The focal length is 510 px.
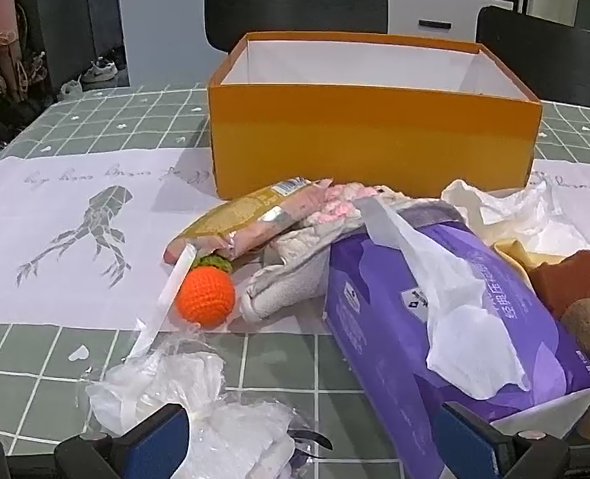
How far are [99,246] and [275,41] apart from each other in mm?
339

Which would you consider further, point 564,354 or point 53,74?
point 53,74

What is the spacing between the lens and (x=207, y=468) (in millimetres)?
212

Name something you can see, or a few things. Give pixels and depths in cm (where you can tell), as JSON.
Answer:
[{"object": "purple tissue pack", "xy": [445, 340], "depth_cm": 22.4}, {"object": "crumpled clear plastic bag", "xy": [235, 463]}, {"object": "white runner", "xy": [38, 245], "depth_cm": 47.7}]

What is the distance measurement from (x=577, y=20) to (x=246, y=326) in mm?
2001

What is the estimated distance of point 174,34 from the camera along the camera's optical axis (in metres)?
2.047

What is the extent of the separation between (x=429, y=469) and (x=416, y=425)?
0.024 metres

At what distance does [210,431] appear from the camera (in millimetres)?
234

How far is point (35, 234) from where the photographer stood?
0.494 meters

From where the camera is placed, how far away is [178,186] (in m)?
0.558

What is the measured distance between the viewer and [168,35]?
2.049m

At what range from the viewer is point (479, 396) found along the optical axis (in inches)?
8.20

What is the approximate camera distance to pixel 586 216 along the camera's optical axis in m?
0.512

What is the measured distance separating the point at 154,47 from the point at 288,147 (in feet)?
6.183

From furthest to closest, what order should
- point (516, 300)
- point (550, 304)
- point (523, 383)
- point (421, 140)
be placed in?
point (421, 140), point (550, 304), point (516, 300), point (523, 383)

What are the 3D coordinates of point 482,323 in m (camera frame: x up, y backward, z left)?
(-0.040, -0.234, -0.091)

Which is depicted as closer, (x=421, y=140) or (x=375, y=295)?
(x=375, y=295)

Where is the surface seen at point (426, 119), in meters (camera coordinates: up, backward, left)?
(0.111, -0.446, -0.118)
